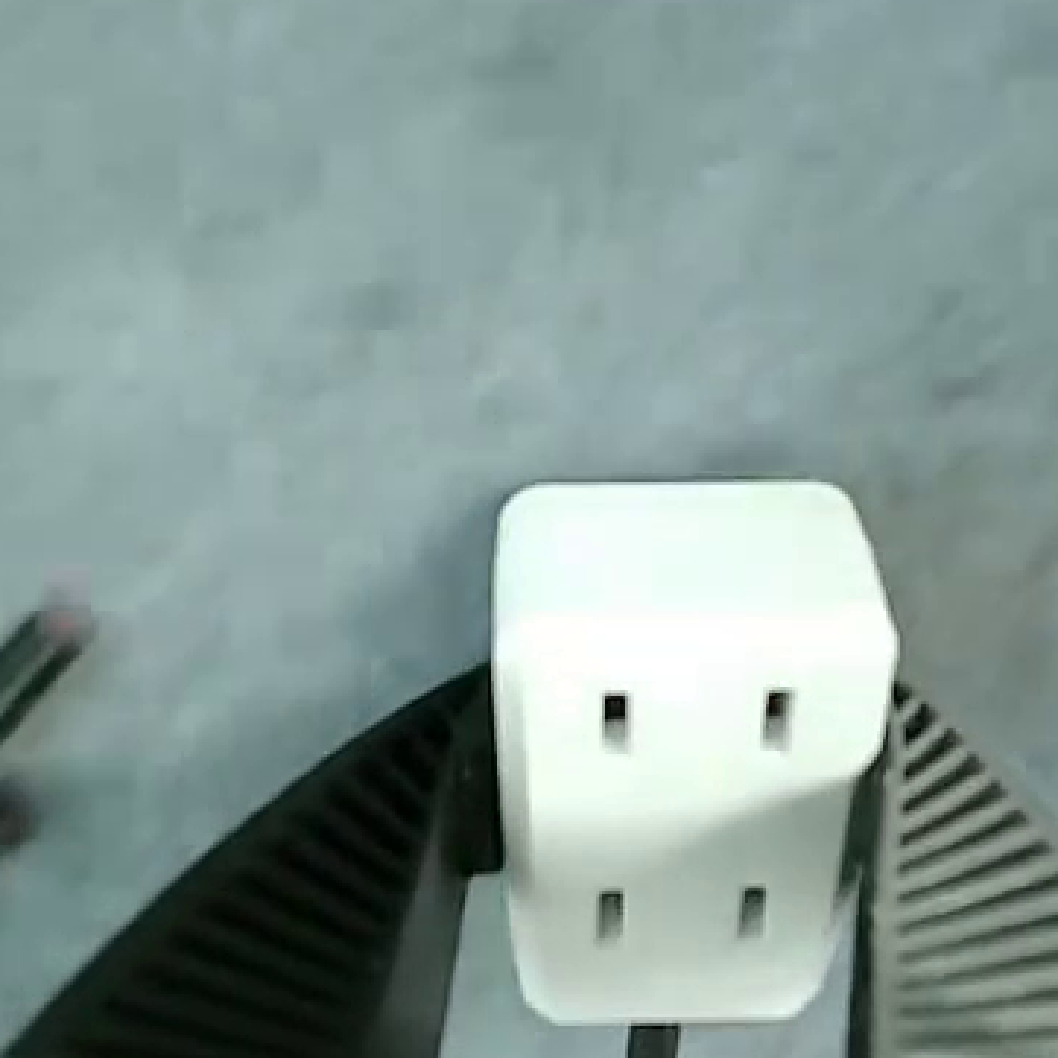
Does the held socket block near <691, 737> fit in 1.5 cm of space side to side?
No

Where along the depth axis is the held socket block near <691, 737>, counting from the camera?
I'd say 4.1 in.

